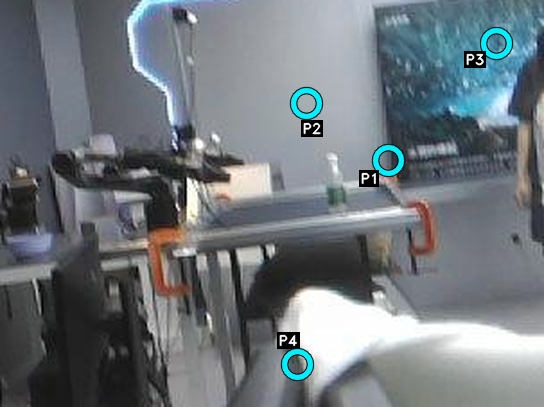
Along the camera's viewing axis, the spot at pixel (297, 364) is 0.11 metres out.
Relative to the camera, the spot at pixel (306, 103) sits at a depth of 5.00 metres.
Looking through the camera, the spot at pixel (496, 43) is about 4.78 metres away.
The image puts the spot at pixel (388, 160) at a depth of 4.94 metres.
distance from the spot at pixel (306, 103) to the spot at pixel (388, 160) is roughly 0.57 metres
